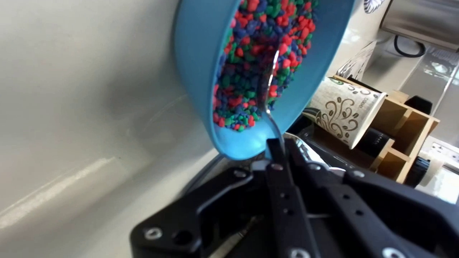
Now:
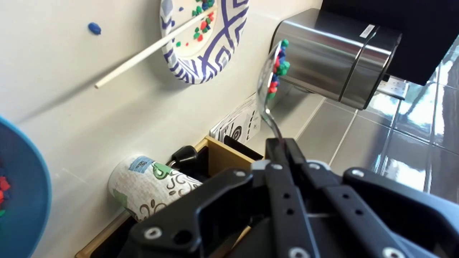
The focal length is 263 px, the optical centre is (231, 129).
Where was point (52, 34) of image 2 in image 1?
out of view
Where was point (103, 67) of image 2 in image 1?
out of view
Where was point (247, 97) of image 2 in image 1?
[361, 49]
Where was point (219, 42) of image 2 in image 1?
out of view
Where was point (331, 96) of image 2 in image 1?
[450, 46]
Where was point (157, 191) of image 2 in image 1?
[342, 92]
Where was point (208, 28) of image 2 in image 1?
out of view
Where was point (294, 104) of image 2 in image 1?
[389, 65]
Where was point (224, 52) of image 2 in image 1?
out of view
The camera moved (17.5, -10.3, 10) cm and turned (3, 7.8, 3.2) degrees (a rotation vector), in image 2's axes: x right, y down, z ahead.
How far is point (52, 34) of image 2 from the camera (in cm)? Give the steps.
Match in image 1: out of view, so can't triangulate
Estimated depth ≈ 18.8 cm
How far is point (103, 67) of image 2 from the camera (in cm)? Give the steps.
Match in image 1: out of view, so can't triangulate
Estimated depth ≈ 23.4 cm
